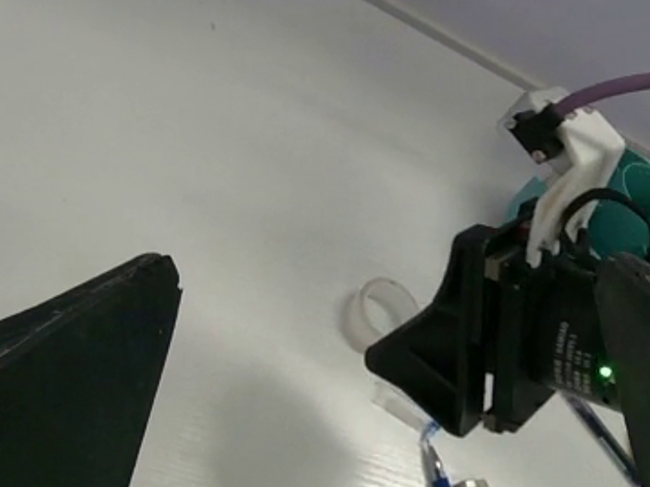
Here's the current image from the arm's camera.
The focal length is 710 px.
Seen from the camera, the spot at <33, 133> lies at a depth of 0.47 m.
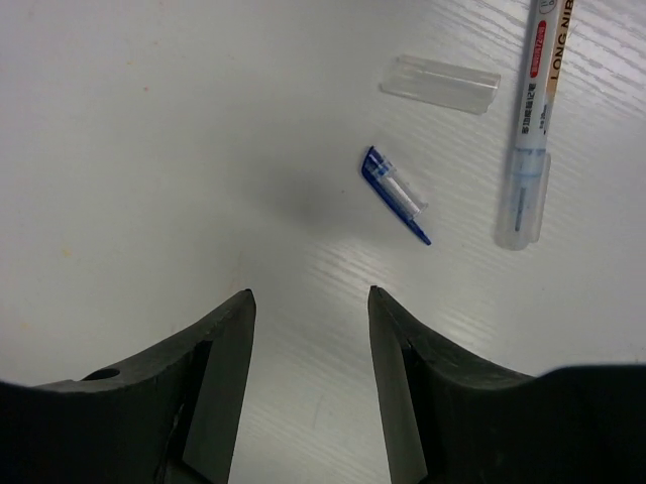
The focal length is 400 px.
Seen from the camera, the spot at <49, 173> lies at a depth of 0.22 m.
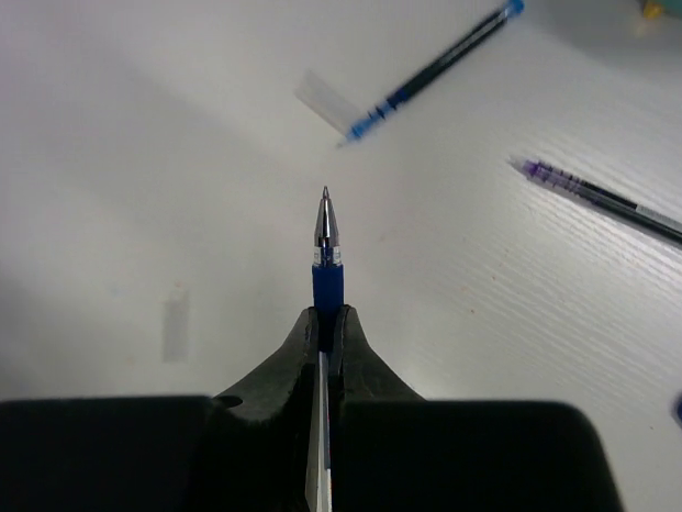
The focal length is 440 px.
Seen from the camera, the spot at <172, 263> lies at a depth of 0.28 m.
